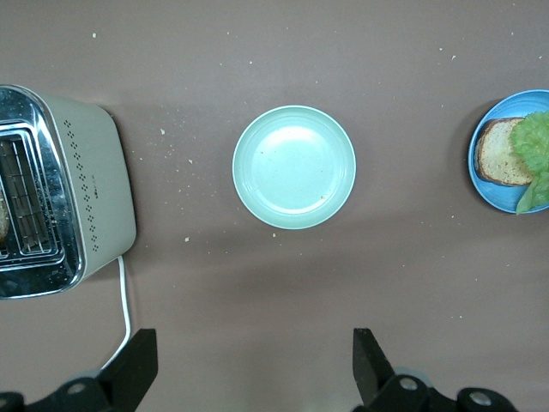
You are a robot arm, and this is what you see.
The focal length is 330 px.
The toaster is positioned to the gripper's left.
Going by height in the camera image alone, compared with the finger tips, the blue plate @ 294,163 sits higher.
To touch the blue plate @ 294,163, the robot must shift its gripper 38 millimetres right, 104 millimetres up and 397 millimetres forward.
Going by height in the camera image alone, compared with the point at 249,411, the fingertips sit higher.
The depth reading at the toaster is 386 millimetres.
